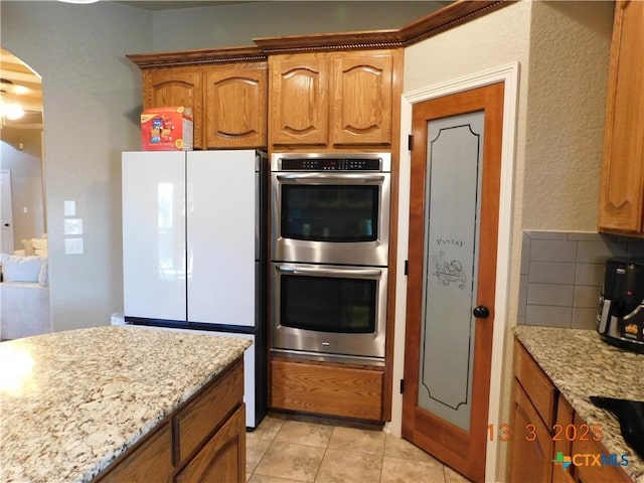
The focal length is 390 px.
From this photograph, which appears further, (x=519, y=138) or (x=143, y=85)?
(x=143, y=85)

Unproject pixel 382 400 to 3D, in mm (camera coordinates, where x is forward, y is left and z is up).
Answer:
(2354, -372, -974)

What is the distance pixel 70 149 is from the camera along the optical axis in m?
2.81

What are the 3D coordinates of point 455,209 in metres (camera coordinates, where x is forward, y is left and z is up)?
(1.98, -0.68, 0.16)

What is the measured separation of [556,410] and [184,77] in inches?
106

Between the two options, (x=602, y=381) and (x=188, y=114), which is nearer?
(x=602, y=381)

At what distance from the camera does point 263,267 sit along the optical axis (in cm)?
244

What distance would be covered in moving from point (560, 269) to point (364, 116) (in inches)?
51.7

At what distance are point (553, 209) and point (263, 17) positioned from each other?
8.02ft

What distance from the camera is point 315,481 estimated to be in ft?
6.49

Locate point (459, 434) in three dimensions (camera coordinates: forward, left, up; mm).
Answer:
(2010, -716, -1005)

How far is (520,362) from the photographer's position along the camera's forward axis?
1.64 meters

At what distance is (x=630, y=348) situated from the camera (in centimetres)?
143

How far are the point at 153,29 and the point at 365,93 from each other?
198cm

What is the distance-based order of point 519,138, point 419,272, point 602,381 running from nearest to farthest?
point 602,381 < point 519,138 < point 419,272

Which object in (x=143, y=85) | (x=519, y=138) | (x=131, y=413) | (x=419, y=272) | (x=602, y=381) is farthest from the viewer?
(x=143, y=85)

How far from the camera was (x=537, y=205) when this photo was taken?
171 centimetres

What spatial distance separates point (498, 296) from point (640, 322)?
0.52 metres

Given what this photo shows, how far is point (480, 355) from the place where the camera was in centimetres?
189

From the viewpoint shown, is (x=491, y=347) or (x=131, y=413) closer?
(x=131, y=413)

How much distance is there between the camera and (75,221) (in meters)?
2.85

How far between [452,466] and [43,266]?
3937 millimetres

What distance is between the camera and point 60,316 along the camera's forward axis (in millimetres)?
2861
